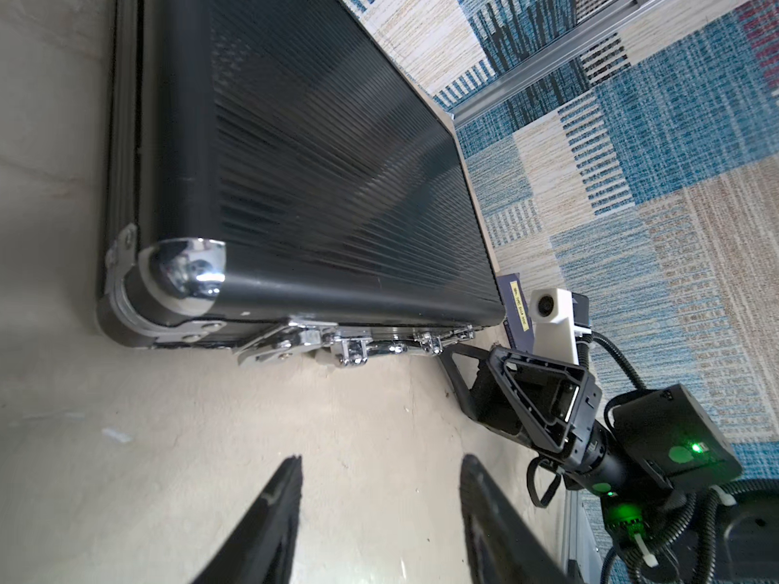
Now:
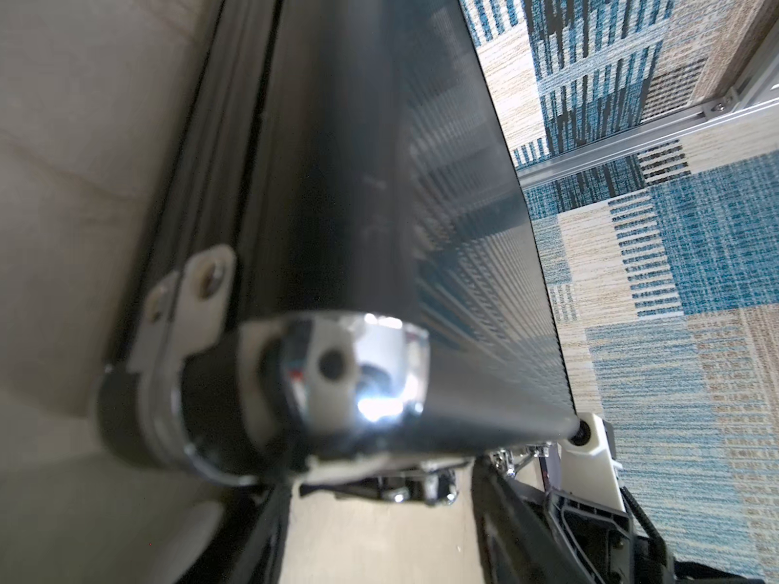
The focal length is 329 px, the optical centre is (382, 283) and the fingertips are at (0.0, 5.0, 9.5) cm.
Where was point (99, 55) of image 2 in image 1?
[33, 88]
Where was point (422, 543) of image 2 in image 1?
[368, 400]
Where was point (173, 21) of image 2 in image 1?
[78, 49]
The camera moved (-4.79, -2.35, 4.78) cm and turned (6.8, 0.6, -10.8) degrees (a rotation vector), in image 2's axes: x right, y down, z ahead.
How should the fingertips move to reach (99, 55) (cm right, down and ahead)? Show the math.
Match in image 1: (33, 88)
Lens distortion: small
Corrected for the turn = (33, 88) rotated by (-6.8, -0.6, 10.8) degrees = (87, 79)
Disparity in y = 79 - 55 = 24 px
Pixels from centre = 79 - 283 = -204 px
Depth = (focal length * move down - pixels from centre * move ahead) / disparity = (329 * (-2.35) - (-204) * 4.78) / 24 = (-773.15 - (-975.12)) / 24 = 201.97 / 24 = 8.4 cm
Right of the camera ≈ -7.3 cm
Down from the camera ≈ -5.5 cm
From the fingertips = (right, down, depth) - fingertips = (-7.3, -5.5, 8.4) - (0.0, 5.0, 9.5) = (-7.3, -10.5, -1.1) cm
If I closed now, would that point be between the fingertips? no
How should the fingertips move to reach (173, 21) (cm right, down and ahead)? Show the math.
Match in image 1: (78, 49)
Lens distortion: small, but non-square pixels can throw off triangulation
Depth ≈ 9.7 cm
Right of the camera ≈ -6.2 cm
Down from the camera ≈ -7.3 cm
From the fingertips = (right, down, depth) - fingertips = (-6.2, -7.3, 9.7) - (0.0, 5.0, 9.5) = (-6.2, -12.3, 0.2) cm
If I closed now, would that point be between the fingertips? no
